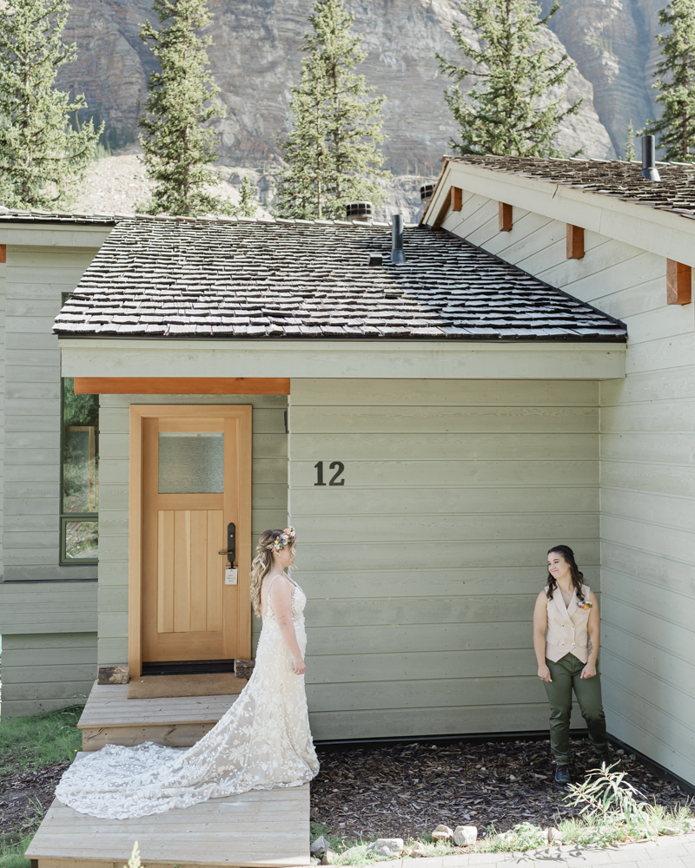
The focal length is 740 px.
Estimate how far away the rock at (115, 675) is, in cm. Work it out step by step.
Edges: (97, 675), (128, 674)
Actual size ≈ 25.6 cm
Size in pixels = sqrt((128 - 97)^2 + (675 - 674)^2) = 31 px
Depth = focal length * actual size / size in pixels = 740 * 25.6 / 31 = 611.1 cm
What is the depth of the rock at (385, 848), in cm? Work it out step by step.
Edges: (367, 848), (403, 848)
Actual size ≈ 18.6 cm
Size in pixels = 403 - 367 = 36 px
Depth = focal length * actual size / size in pixels = 740 * 18.6 / 36 = 382.3 cm
